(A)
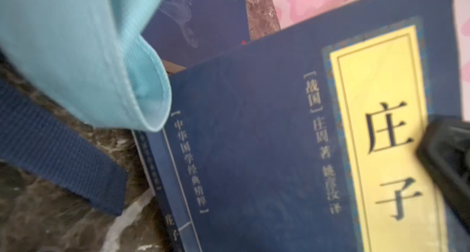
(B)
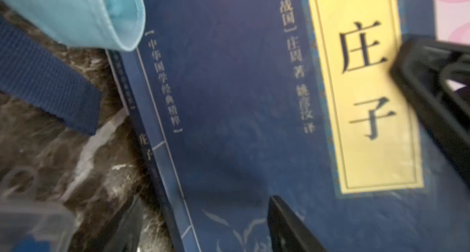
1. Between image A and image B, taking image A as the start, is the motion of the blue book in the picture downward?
no
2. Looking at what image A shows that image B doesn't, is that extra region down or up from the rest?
up
